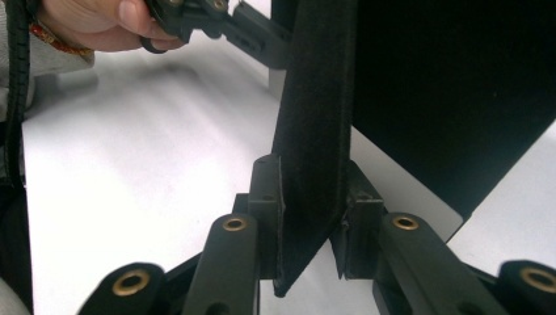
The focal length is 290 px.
**Question:** how far away is the surface at (203, 196) from the camera in this shot
(A) 10.5 in
(B) 16.4 in
(C) 6.7 in
**Answer:** C

**Question:** Can you tell how much farther the camera is from the surface at (16, 141) than from the surface at (294, 214)?
(A) 3.2 in
(B) 5.9 in
(C) 1.7 in
(D) 11.0 in
**Answer:** B

**Question:** Figure out the depth difference between the surface at (285, 57) and the closer surface at (502, 244)
(A) 0.3 in
(B) 0.9 in
(C) 1.6 in
(D) 0.5 in
**Answer:** C

**Question:** Range to the surface at (349, 82)?
(A) 4.7 in
(B) 2.8 in
(C) 7.9 in
**Answer:** B

**Question:** Depth to the surface at (205, 225), please.
(A) 10.6 in
(B) 6.2 in
(C) 18.1 in
(D) 3.7 in
**Answer:** B

